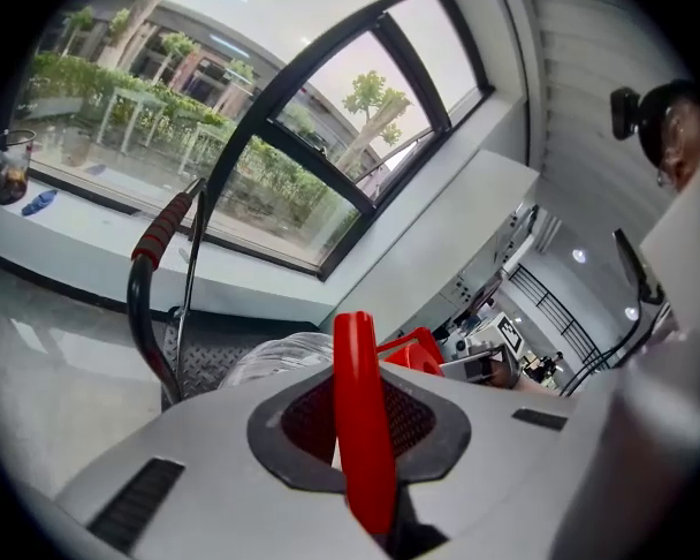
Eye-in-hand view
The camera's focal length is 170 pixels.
[request] What is the direct line distance between pixel [226, 156] and the red handle near [363, 437], in millimeters? Just the number.
[reply] 942
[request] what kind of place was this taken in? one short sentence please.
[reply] it's a bright indoor room with white walls and big windows looking out on greenery.
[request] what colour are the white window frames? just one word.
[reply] black
[request] Depth to pixel [472, 346], please. Measure in millimeters. Just the number.
[reply] 239
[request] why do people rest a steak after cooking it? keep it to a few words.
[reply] so it keeps its juices
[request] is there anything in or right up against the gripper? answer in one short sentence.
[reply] a long red bar that looks like a handle is right at the gripper.
